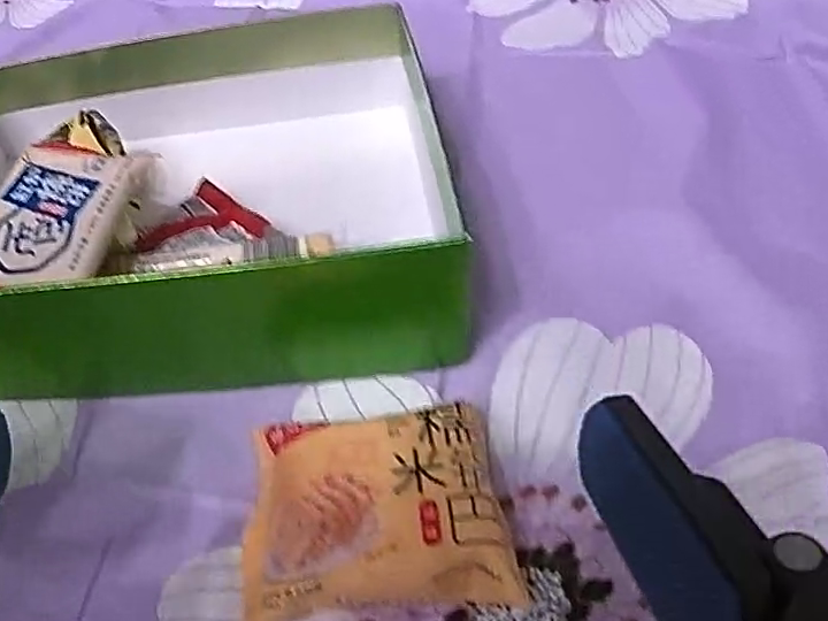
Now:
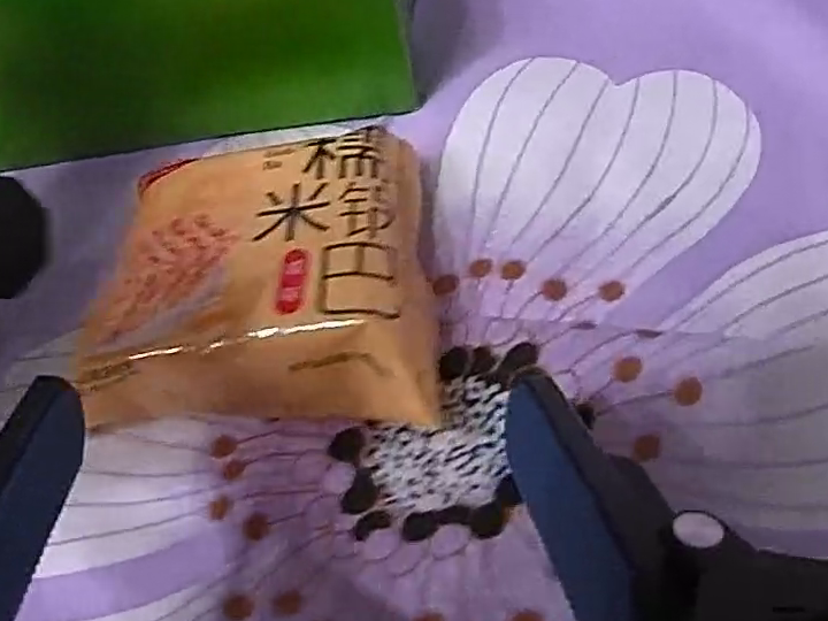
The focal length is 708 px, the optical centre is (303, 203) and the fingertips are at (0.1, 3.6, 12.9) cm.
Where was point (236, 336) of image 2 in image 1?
[399, 562]
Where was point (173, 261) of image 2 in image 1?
[335, 509]
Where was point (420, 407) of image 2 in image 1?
[516, 594]
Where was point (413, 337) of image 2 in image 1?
[509, 552]
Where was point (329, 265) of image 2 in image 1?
[454, 510]
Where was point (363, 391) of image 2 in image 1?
[482, 589]
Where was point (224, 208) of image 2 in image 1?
[364, 468]
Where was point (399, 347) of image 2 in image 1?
[505, 561]
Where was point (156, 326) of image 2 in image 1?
[337, 558]
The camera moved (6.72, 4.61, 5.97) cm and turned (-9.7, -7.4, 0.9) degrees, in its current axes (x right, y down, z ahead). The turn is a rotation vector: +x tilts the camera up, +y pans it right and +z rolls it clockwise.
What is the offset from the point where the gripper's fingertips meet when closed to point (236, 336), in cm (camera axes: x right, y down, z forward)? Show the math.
In image 1: (399, 562)
Lens distortion: large, but it mostly cancels out here
Corrected for the turn = (399, 562) rotated by (9.7, 7.4, -0.9) degrees = (489, 427)
Shift in x = 489 - 236 = 253 px
Pixels from centre = 489 - 303 = 186 px
Depth = (focal length * move right - pixels from centre * move ahead) / shift = (708 * 6.72 - 186 * 5.97) / 253 = (4757.76 - 1110.42) / 253 = 3647.34 / 253 = 14.4 cm
Right of the camera = (x - centre x) * depth / focal length = (236 - 303) * 14.4 / 708 = -1.4 cm
Down from the camera = (y - centre y) * depth / focal length = (336 - 203) * 14.4 / 708 = 2.7 cm
Offset = (right, down, depth) - fingertips = (-1.4, 2.7, 14.4) - (0.1, 3.6, 12.9) = (-1.5, -0.9, 1.5) cm
Would closing now pinch that exact spot? no
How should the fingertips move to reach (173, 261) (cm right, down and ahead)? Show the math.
In image 1: (335, 509)
Lens distortion: large, but it mostly cancels out here
Corrected for the turn = (335, 509) rotated by (9.7, 7.4, -0.9) degrees = (427, 377)
Shift in x = 427 - 173 = 254 px
Pixels from centre = 427 - 303 = 124 px
Depth = (focal length * move right - pixels from centre * move ahead) / shift = (708 * 6.72 - 124 * 5.97) / 254 = (4757.76 - 740.28) / 254 = 4017.48 / 254 = 15.8 cm
Right of the camera = (x - centre x) * depth / focal length = (173 - 303) * 15.8 / 708 = -2.9 cm
Down from the camera = (y - centre y) * depth / focal length = (261 - 203) * 15.8 / 708 = 1.3 cm
Offset = (right, down, depth) - fingertips = (-2.9, 1.3, 15.8) - (0.1, 3.6, 12.9) = (-3.0, -2.3, 2.9) cm
Would closing now pinch that exact spot? no
